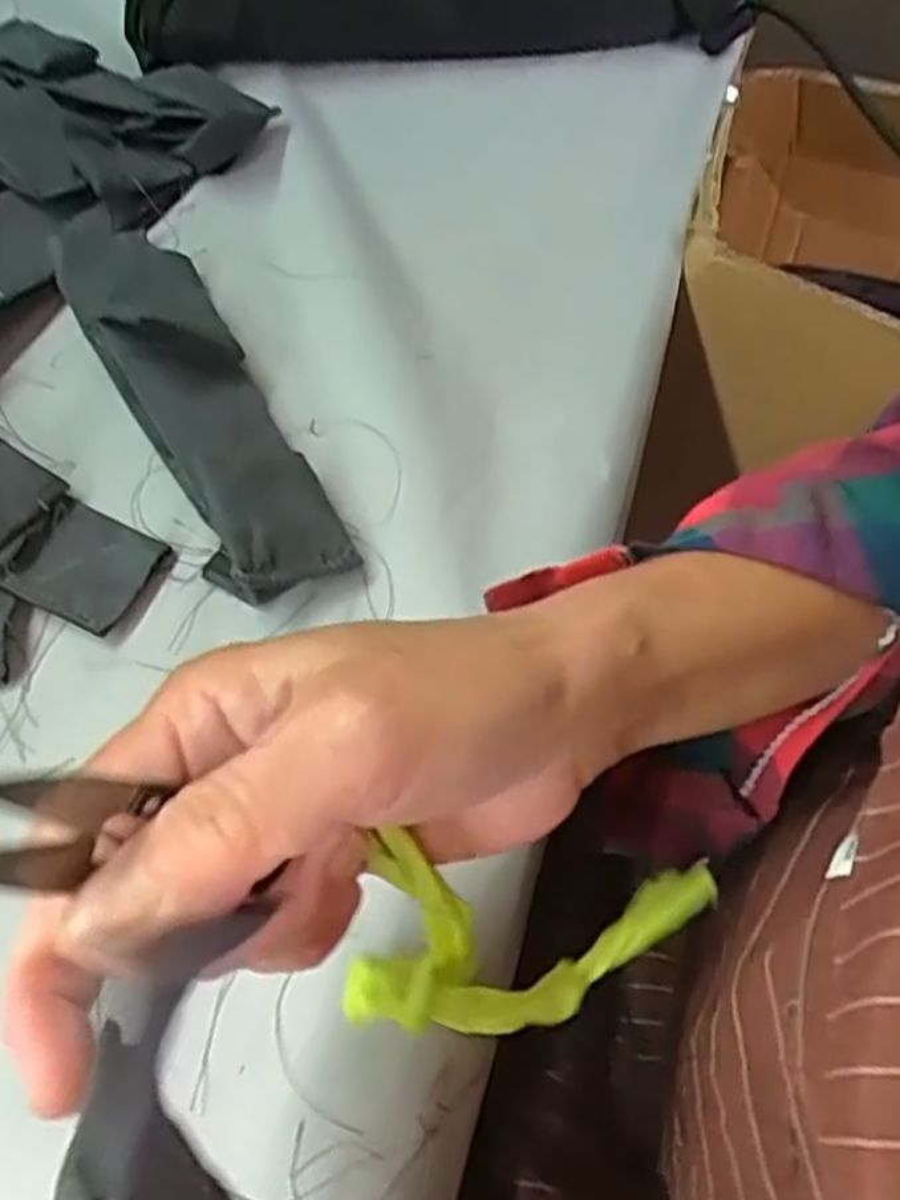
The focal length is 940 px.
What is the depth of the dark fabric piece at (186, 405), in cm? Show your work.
Edge pixels: (90, 211), (302, 583)
Physical size ≈ 16.8 cm
Apparent size = √((302 - 90)² + (583 - 211)²) = 428 px
Distance from the camera = focal length · physical size / apparent size = 940 · 16.8 / 428 = 36.9 cm
